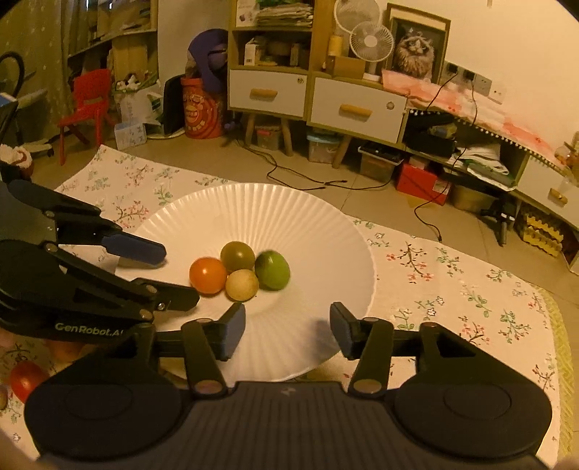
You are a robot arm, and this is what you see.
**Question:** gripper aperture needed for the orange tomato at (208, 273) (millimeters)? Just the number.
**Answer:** 25

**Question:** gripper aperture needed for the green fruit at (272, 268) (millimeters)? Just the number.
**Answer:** 22

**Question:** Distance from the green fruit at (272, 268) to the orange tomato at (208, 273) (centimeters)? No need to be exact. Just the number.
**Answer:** 4

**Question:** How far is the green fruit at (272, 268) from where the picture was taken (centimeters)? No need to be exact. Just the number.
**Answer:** 17

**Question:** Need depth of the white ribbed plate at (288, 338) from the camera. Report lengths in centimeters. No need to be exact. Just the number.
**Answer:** 15

